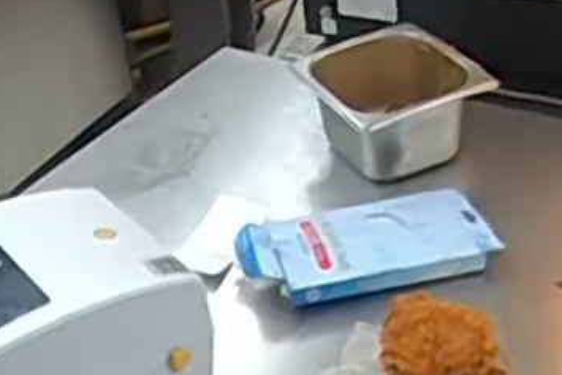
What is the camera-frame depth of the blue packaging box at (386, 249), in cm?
97.9
